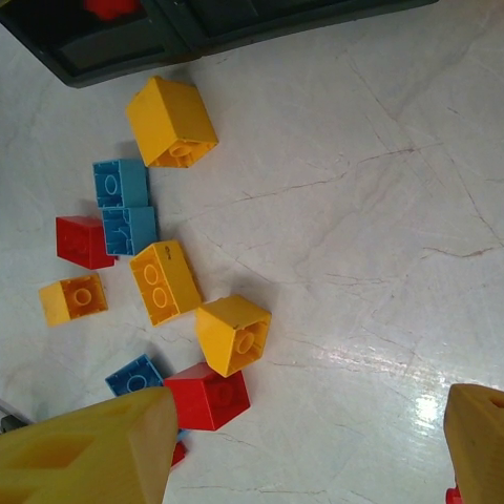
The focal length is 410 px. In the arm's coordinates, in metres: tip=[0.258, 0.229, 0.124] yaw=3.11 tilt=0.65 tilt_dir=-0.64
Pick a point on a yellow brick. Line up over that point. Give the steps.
Yellow brick: at (171, 125)
Where the gripper would land: (440, 305)
Gap right in the image ≈ -0.135 m
Gap up in the image ≈ 0.091 m
Image right, in the arm's axes = (cos(yaw), sin(yaw)) = (cos(3.11), sin(3.11)) = (-1.000, 0.032)
Image up, in the arm's axes = (-sin(yaw), cos(yaw)) = (-0.032, -1.000)
Move = gap right · image right + gap up · image up = -0.135 · (-1.000, 0.032) + 0.091 · (-0.032, -1.000) = (0.132, -0.095) m
New position = tip + move = (0.258, 0.229) + (0.132, -0.095) = (0.390, 0.134) m
Distance to move = √(0.132² + (-0.095)²) = 0.163 m
Lined up before moving (within 0.02 m)? 0.163 ≥ 0.02, so no
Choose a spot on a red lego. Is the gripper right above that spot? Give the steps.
Red lego: at (210, 399)
Where the gripper would land: (440, 305)
Gap right in the image ≈ -0.123 m
Gap up in the image ≈ -0.064 m
Image right, in the arm's axes = (cos(yaw), sin(yaw)) = (cos(3.11), sin(3.11)) = (-1.000, 0.032)
Image up, in the arm's axes = (-sin(yaw), cos(yaw)) = (-0.032, -1.000)
Move = gap right · image right + gap up · image up = -0.123 · (-1.000, 0.032) + (-0.064) · (-0.032, -1.000) = (0.125, 0.060) m
New position = tip + move = (0.258, 0.229) + (0.125, 0.060) = (0.383, 0.289) m
Distance to move = √(0.125² + 0.060²) = 0.139 m
Lined up (within 0.02 m)? 0.139 ≥ 0.02, so no
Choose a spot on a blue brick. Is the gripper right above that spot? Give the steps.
Blue brick: at (120, 177)
Where the gripper would land: (440, 305)
Gap right in the image ≈ -0.205 m
Gap up in the image ≈ 0.068 m
Image right, in the arm's axes = (cos(yaw), sin(yaw)) = (cos(3.11), sin(3.11)) = (-1.000, 0.032)
Image up, in the arm's axes = (-sin(yaw), cos(yaw)) = (-0.032, -1.000)
Move = gap right · image right + gap up · image up = -0.205 · (-1.000, 0.032) + 0.068 · (-0.032, -1.000) = (0.203, -0.075) m
New position = tip + move = (0.258, 0.229) + (0.203, -0.075) = (0.461, 0.154) m
Distance to move = √(0.203² + (-0.075)²) = 0.216 m
Lined up (within 0.02 m)? 0.216 ≥ 0.02, so no
